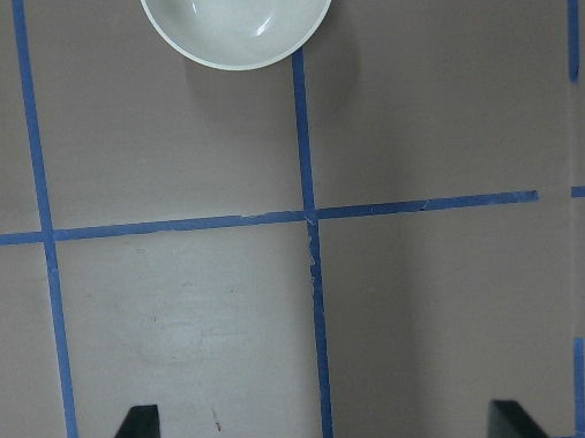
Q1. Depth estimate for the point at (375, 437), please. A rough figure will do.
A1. I'd say 0.51m.

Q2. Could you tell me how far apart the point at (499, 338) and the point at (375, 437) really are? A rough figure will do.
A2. They're about 0.15m apart.

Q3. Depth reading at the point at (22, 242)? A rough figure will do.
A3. Close to 0.48m.

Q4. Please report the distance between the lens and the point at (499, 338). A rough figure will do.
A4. Roughly 0.50m from the viewpoint.

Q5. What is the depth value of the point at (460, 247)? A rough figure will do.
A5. 0.49m, roughly.

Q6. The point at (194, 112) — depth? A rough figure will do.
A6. 0.48m.

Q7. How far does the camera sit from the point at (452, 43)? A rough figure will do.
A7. Depth: 0.48m.

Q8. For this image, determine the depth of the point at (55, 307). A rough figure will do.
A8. It's 0.49m away.

